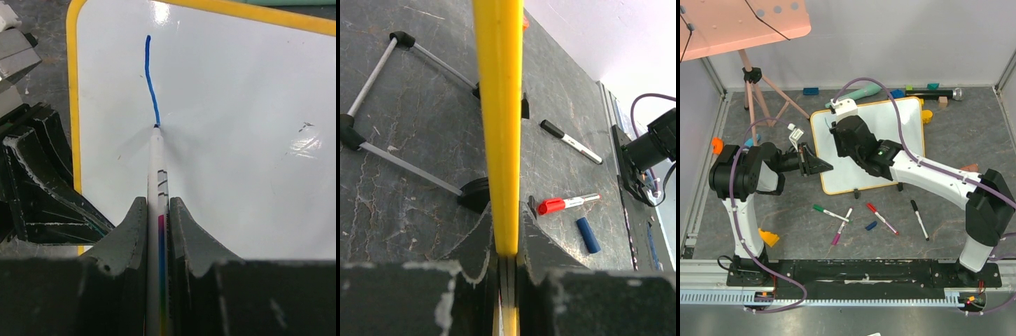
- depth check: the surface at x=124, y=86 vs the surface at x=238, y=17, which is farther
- The surface at x=124, y=86.
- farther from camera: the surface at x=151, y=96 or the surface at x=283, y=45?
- The surface at x=151, y=96.
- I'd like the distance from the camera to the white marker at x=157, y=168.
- About 150 mm.
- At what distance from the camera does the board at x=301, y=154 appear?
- About 170 mm.
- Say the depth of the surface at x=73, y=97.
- About 186 mm.
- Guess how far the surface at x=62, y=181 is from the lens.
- About 222 mm.
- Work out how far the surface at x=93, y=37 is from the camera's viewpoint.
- About 162 mm.
